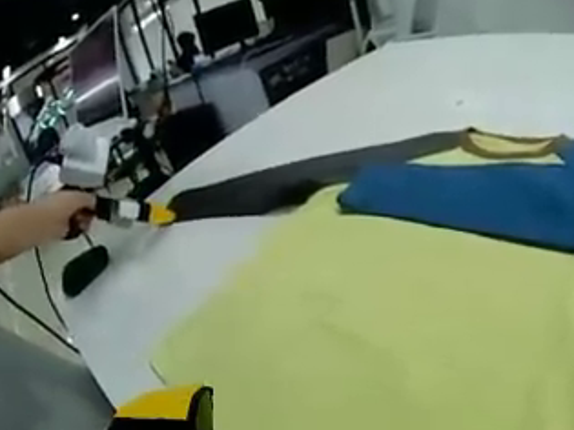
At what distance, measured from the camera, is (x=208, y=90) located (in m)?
2.543

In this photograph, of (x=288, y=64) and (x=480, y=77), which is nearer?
(x=480, y=77)

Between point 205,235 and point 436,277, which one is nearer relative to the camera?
point 436,277

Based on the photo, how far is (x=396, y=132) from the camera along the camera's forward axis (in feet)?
1.710

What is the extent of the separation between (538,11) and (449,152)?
242.4cm

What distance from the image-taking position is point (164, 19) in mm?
5121

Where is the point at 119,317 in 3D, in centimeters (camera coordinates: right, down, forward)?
(-20.7, 11.3, 41.5)

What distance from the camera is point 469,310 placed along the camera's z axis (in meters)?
0.234

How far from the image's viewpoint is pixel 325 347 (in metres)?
0.264

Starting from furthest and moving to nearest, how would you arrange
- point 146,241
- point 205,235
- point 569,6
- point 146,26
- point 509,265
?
point 146,26 → point 569,6 → point 146,241 → point 205,235 → point 509,265

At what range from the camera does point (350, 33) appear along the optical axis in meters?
2.548

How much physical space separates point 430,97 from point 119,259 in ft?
1.851

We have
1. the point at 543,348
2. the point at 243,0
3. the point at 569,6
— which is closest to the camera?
the point at 543,348

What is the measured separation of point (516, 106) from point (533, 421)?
18.26 inches

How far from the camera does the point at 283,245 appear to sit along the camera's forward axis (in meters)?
0.393

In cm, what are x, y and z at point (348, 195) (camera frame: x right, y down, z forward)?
(6.6, -2.0, 40.5)

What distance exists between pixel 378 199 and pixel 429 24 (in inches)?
80.85

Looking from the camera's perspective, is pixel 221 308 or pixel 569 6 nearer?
pixel 221 308

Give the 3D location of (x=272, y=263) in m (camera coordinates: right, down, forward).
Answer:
(-0.015, 0.046, 0.375)

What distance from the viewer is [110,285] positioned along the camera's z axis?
49.2 centimetres

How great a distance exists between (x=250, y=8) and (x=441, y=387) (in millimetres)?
3216

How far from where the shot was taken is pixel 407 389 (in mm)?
208

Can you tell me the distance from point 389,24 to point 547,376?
8.759ft
